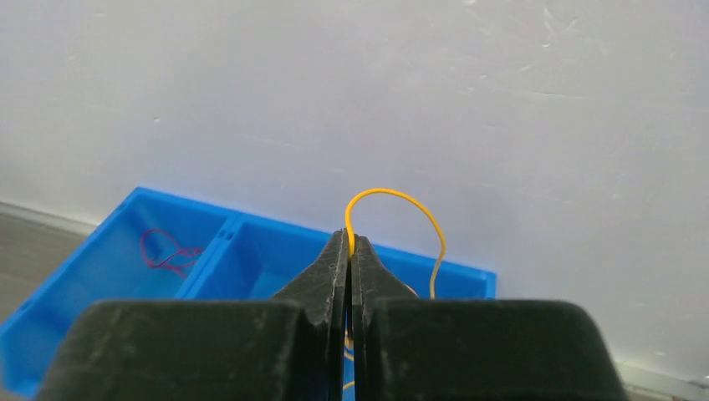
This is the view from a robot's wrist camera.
Operator: Tell me the distance between point (141, 174) and point (429, 50). I need it in cm.
Robot: about 37.6 centimetres
Operator: What is the depth value of point (71, 53), in cm?
Robot: about 32.9 centimetres
Operator: When you look at this picture and think about how far things are from the camera, which would you say is nearer, point (691, 247) or point (429, 50)?
Robot: point (429, 50)
Operator: in the picture how much farther away point (141, 174) is than point (387, 197)
I need it in cm.
Robot: about 8.8 centimetres
Operator: What's the distance between point (390, 165) and point (528, 144), in cm?
Robot: about 11.3 centimetres
Operator: How far from the camera would you say point (390, 165) is, in cm?
Robot: about 32.2 centimetres
